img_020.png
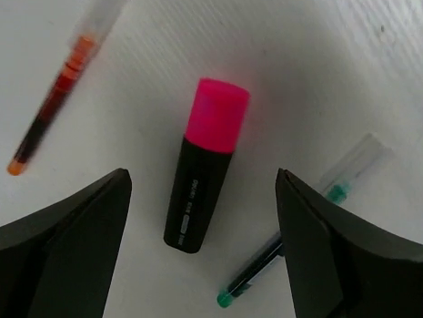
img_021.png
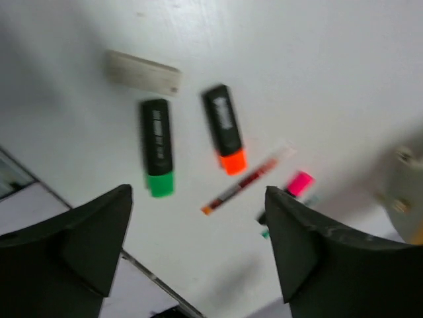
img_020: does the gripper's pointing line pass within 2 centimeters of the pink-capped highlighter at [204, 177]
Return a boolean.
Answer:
False
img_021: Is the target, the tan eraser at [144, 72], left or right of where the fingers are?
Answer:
Looks like left.
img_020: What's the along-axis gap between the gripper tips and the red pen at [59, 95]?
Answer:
Roughly 6.4 centimeters ahead of the tips.
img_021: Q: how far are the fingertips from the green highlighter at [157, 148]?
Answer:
Something like 9.6 centimeters.
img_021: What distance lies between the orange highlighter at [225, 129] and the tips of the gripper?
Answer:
That's about 11.3 centimeters.
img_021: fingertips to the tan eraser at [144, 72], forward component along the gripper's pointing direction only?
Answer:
Around 9.1 centimeters forward.
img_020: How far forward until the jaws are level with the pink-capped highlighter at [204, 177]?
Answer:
Approximately 2.1 centimeters.
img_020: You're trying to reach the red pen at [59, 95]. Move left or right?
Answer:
That's left.
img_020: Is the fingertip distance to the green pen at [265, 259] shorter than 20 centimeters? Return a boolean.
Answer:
True
